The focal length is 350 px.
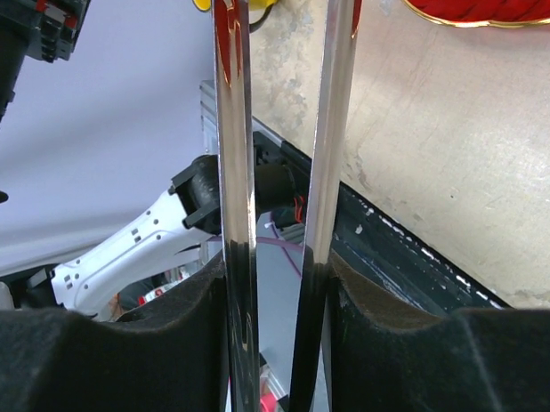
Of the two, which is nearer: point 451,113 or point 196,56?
point 451,113

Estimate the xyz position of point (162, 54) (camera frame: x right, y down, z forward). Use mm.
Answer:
(-188, -252, 586)

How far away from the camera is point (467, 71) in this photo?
0.250 meters

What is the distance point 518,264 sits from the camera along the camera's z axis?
0.836 ft

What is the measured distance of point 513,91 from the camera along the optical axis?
8.99 inches

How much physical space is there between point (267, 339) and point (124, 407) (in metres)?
0.722

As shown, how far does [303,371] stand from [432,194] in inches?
9.49

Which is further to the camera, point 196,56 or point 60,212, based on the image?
point 60,212

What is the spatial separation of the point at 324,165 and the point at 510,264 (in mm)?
238

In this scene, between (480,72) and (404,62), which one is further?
(404,62)

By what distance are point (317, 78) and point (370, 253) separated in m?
0.202

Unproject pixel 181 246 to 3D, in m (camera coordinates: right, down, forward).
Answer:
(-0.110, 0.047, 0.413)

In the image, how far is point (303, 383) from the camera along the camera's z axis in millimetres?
109

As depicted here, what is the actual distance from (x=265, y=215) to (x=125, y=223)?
36.7 cm

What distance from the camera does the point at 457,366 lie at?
0.109 feet

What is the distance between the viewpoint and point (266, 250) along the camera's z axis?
0.602 meters

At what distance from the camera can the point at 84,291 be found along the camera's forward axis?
1.345 ft

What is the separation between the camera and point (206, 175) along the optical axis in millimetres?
392

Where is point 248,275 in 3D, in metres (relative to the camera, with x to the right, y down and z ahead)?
(-0.008, 0.020, 0.101)

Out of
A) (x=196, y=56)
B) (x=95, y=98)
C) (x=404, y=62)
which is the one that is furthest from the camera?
(x=196, y=56)

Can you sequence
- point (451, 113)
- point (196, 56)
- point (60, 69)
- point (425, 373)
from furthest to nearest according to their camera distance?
point (196, 56)
point (60, 69)
point (451, 113)
point (425, 373)

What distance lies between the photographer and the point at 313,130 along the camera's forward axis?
41.9 centimetres

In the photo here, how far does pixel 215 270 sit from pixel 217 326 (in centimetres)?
2.8
